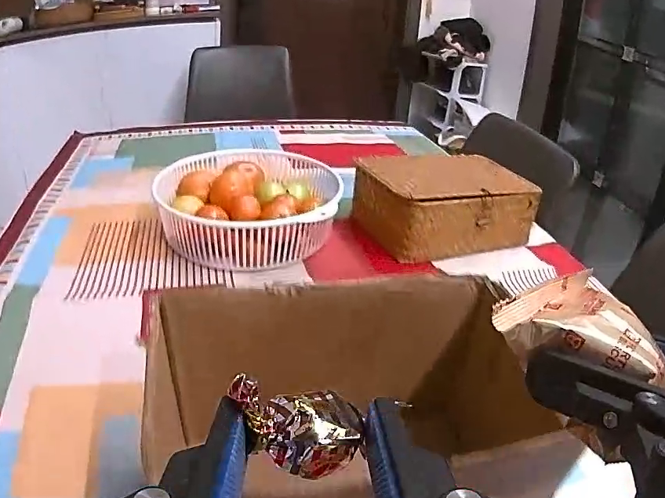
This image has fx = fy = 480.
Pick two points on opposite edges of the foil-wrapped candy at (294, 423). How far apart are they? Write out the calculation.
Actual size: about 2.1 cm
Opposite edges: (285, 470), (300, 393)
Size in the image = sqrt((300 - 285)^2 + (470 - 393)^2) = 78 px
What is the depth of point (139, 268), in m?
0.579
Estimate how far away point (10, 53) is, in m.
1.513
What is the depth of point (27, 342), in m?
0.449
